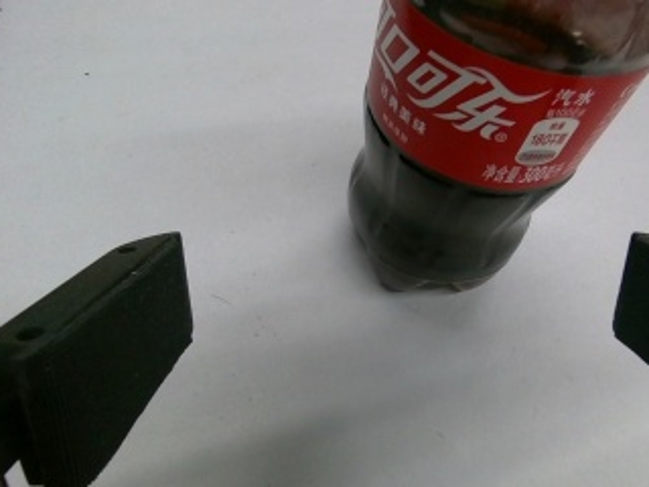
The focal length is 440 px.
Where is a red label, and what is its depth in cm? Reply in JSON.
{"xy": [493, 120], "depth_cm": 9.1}
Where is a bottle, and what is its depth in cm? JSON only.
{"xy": [506, 76], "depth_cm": 8.2}
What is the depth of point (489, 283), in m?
0.169
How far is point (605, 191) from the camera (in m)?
0.205
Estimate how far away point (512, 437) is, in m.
0.138
